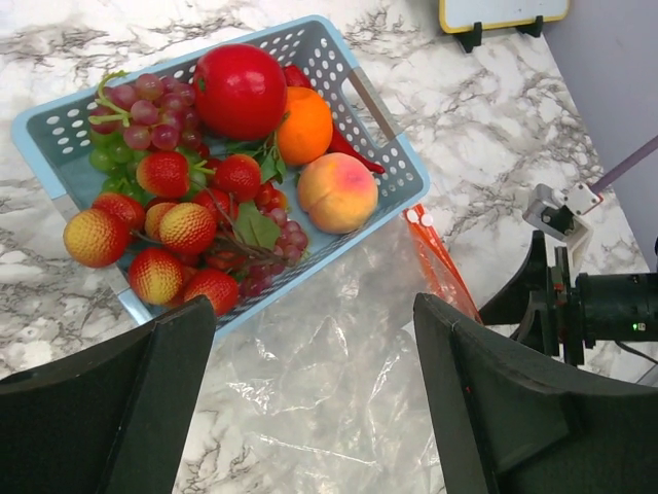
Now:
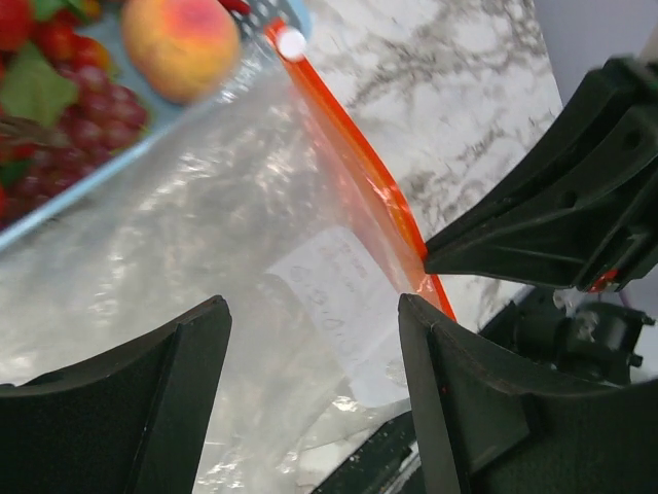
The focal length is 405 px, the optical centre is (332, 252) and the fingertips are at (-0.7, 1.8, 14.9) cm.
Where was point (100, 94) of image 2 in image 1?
[282, 227]
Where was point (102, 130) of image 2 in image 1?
[283, 251]
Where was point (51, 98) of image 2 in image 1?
[262, 231]
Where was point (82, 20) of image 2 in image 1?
[280, 180]
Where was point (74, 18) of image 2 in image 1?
[275, 179]
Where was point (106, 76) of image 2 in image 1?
[285, 215]
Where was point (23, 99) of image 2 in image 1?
[246, 231]
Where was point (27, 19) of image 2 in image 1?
[258, 184]
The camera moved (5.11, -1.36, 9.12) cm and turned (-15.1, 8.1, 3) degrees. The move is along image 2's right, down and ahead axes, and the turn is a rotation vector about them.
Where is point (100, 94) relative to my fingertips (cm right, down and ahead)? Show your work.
Match in image 1: (282, 227)
Lens distortion: small
Without the rotation = (282, 227) rotated by (15.1, -8.1, -3) degrees = (213, 117)
Parallax in x = 213 - 100 = 113 px
Pixels from centre = 213 - 332 = -119 px
Depth = (focal length * move right - pixels from centre * move ahead) / parallax = (405 * 5.11 - (-119) * 9.12) / 113 = (2069.55 - (-1085.28)) / 113 = 3154.83 / 113 = 27.9 cm
Right of the camera ~ -16.2 cm
Down from the camera ~ -11.1 cm
From the fingertips = (right, down, depth) - fingertips = (-16.2, -11.1, 27.9) - (-0.7, 1.8, 14.9) = (-15.5, -12.9, 13.0) cm
Between the fingers? no
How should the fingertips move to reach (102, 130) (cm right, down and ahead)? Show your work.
Match in image 1: (283, 251)
Lens distortion: small
Without the rotation = (283, 251) rotated by (15.1, -8.1, -3) degrees = (217, 144)
Parallax in x = 217 - 102 = 115 px
Pixels from centre = 217 - 332 = -115 px
Depth = (focal length * move right - pixels from centre * move ahead) / parallax = (405 * 5.11 - (-115) * 9.12) / 115 = (2069.55 - (-1048.8)) / 115 = 3118.35 / 115 = 27.1 cm
Right of the camera ~ -15.7 cm
Down from the camera ~ -8.3 cm
From the fingertips = (right, down, depth) - fingertips = (-15.7, -8.3, 27.1) - (-0.7, 1.8, 14.9) = (-15.0, -10.1, 12.2) cm
Between the fingers? no
